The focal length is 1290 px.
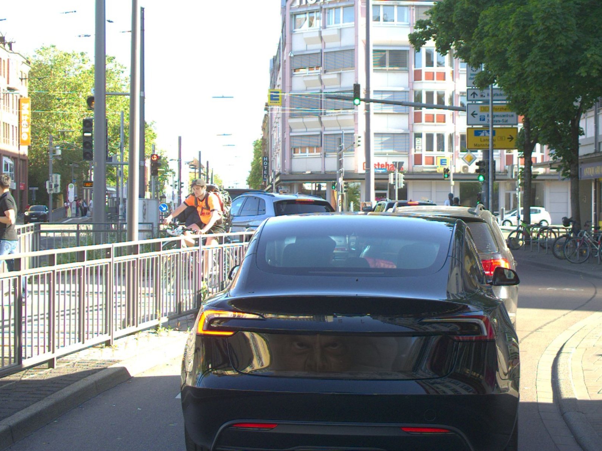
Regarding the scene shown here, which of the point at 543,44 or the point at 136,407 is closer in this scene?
the point at 136,407

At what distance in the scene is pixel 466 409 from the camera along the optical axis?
624cm

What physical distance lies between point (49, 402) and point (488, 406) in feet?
12.1

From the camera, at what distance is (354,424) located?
6.35 meters

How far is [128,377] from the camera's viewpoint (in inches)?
413

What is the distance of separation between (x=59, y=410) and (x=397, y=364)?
127 inches

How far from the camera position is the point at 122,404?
375 inches

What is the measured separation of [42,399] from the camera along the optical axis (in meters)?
8.96

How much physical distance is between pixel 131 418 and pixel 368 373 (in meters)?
3.13

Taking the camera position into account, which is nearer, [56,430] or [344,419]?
[344,419]

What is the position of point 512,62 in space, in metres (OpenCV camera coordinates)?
(5.60, -4.29, 34.12)

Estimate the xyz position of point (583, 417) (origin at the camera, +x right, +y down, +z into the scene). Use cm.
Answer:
(200, 135, 913)

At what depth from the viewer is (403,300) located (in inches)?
252

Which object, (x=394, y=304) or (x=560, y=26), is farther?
(x=560, y=26)

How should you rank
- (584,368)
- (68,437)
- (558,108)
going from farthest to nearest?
(558,108) > (584,368) > (68,437)

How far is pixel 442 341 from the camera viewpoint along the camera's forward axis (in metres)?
6.36

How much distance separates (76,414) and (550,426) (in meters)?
3.30

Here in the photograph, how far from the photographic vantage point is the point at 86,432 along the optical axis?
8.45 metres

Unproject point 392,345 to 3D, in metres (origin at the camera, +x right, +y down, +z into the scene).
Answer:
(0.45, 0.59, 6.36)

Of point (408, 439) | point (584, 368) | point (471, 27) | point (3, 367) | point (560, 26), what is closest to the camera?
point (408, 439)

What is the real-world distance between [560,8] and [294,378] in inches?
862

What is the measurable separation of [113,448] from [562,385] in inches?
174

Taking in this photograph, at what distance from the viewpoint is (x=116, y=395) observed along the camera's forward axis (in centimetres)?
1005
